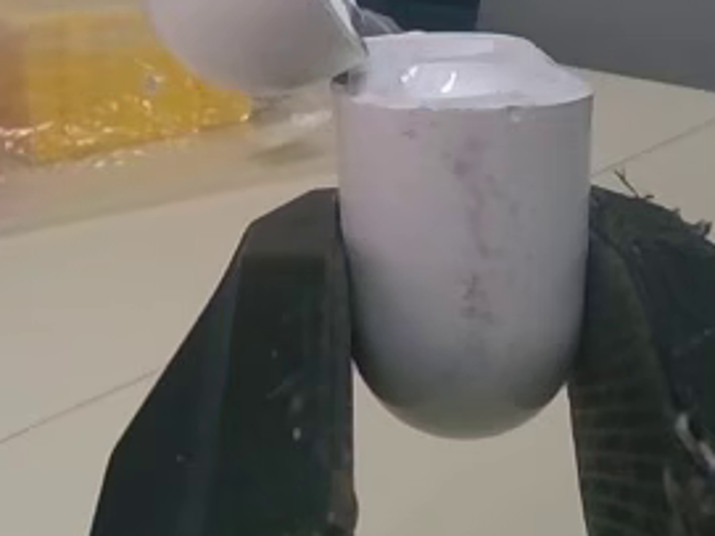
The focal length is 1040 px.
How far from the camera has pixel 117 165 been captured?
48.7 centimetres

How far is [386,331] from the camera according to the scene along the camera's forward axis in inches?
3.21

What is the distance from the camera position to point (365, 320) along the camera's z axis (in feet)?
0.272

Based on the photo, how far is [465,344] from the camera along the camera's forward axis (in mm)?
79

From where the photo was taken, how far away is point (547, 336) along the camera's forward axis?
0.081 meters

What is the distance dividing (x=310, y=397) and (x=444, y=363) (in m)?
0.017

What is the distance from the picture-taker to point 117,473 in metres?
0.066

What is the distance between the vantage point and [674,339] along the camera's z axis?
0.228ft

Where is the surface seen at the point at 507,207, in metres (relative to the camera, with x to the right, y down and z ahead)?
(0.011, -0.005, 0.076)

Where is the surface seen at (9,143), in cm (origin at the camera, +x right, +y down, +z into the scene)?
(-16.8, -6.0, 49.3)

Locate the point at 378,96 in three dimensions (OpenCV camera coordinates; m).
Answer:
(0.002, -0.013, 0.076)

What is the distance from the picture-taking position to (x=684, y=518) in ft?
0.210

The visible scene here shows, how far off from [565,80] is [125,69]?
0.476 m

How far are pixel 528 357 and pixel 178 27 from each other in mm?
37

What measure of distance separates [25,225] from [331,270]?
34.5 cm

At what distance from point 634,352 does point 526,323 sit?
0.033 ft

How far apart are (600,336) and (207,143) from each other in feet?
1.497

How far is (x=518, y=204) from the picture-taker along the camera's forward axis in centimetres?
7.6
